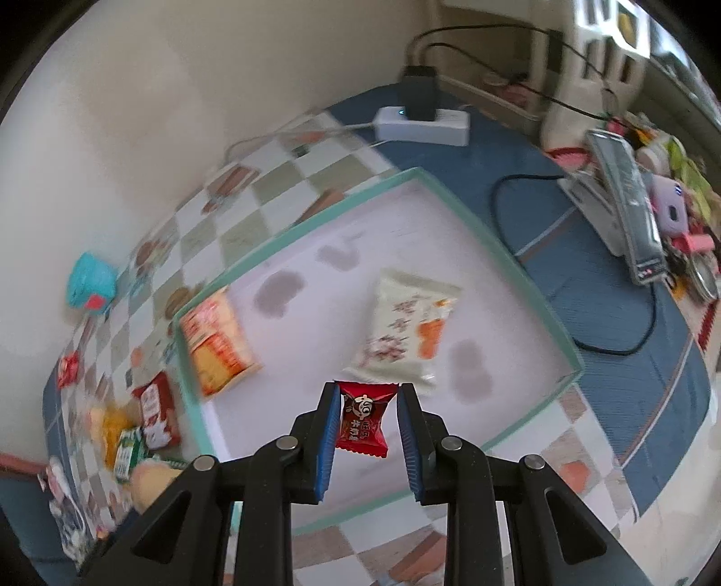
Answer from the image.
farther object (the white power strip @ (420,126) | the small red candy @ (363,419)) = white power strip
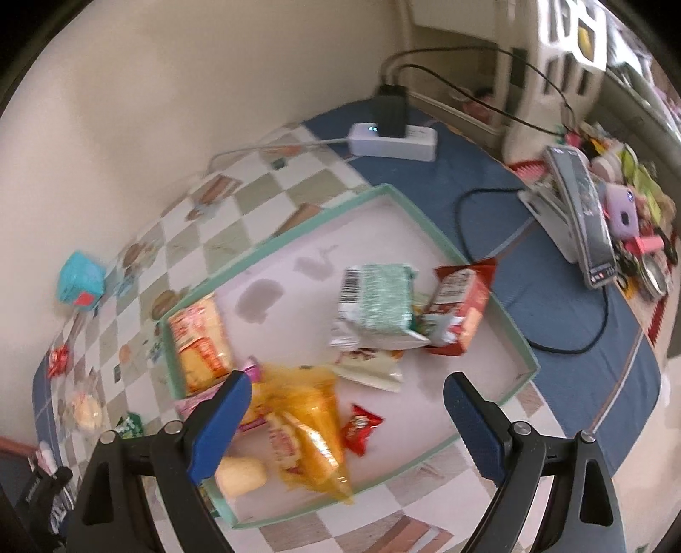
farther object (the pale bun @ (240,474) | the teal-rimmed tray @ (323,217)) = teal-rimmed tray
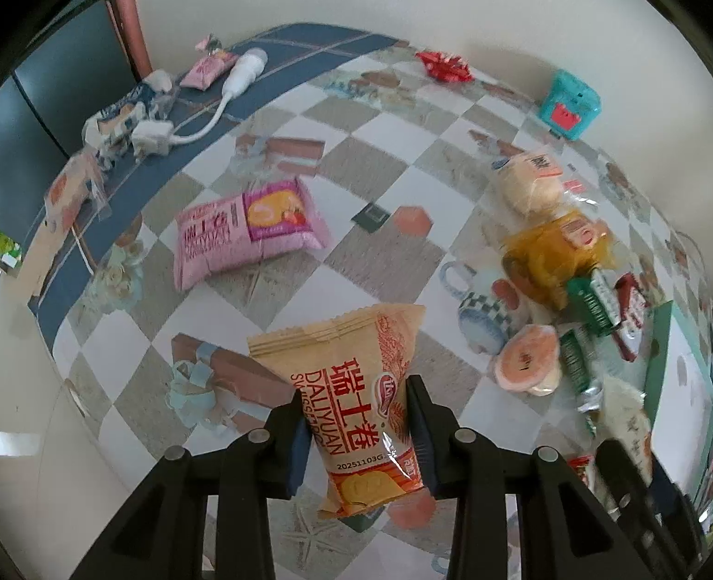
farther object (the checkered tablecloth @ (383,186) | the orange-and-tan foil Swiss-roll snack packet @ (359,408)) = checkered tablecloth
